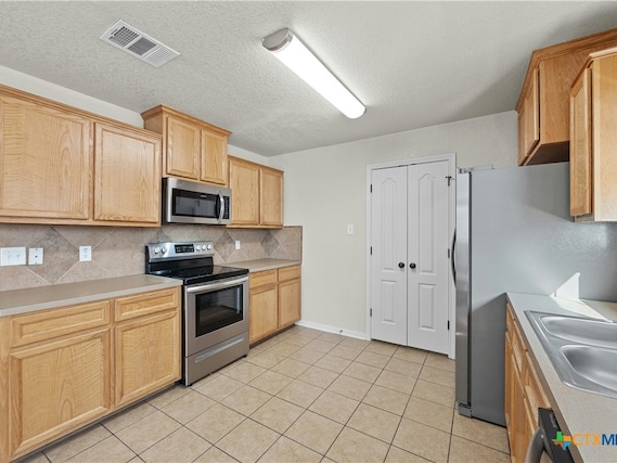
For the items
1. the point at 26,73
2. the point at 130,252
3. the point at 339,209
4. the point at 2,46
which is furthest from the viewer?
the point at 339,209

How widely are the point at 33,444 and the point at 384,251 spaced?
3.19 meters

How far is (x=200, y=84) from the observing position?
7.13ft

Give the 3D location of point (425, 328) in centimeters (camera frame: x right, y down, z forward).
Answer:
(125, 104, 319)

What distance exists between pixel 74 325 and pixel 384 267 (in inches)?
113

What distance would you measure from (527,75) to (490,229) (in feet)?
3.62

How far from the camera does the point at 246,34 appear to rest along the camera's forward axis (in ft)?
5.39

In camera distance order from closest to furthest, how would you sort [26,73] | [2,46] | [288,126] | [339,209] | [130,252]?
[2,46], [26,73], [130,252], [288,126], [339,209]

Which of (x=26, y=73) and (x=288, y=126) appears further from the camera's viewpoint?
(x=288, y=126)

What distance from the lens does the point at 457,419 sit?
6.76ft

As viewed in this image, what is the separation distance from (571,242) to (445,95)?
4.66 ft

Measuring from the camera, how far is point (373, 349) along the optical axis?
326 centimetres

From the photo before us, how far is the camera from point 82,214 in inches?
79.8

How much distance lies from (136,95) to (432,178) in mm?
2880

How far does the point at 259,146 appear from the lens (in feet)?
12.6

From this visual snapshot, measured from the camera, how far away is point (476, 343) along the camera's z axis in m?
2.03

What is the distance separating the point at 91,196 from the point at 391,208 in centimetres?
285

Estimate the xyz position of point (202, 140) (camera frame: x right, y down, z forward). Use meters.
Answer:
(-1.05, -0.89, 2.82)

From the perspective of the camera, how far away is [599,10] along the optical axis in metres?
1.51

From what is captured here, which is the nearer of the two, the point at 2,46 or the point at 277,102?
the point at 2,46

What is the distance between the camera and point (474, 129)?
2934mm

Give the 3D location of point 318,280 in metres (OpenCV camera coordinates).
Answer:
(0.12, 0.65, 3.90)

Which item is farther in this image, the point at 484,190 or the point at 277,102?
the point at 277,102
